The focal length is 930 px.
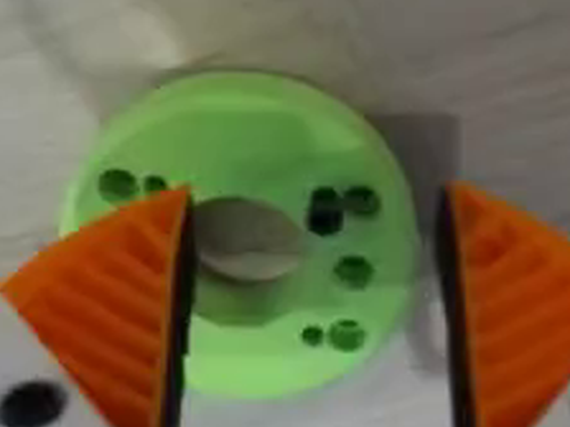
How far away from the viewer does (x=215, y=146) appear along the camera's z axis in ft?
0.700

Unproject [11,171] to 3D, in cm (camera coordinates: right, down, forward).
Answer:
(-7.1, -1.1, 24.2)

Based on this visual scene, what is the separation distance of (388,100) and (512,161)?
36 millimetres

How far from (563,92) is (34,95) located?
13.0cm

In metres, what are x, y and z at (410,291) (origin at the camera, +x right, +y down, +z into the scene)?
(0.034, 0.021, 0.253)

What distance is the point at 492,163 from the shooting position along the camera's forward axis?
233mm

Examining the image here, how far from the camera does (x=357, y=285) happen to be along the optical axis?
230mm

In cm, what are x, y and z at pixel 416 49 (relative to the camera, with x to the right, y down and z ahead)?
(3.1, -3.9, 21.9)

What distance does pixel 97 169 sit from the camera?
21.7 cm

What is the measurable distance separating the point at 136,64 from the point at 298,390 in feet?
0.353

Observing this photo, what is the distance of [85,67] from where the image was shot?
0.226 metres

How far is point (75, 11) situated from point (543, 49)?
0.111 m

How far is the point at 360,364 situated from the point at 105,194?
0.091m

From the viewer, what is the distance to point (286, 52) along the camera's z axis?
0.726 ft

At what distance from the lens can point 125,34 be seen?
22.1 centimetres

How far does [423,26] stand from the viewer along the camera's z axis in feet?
0.710

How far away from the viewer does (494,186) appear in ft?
0.775
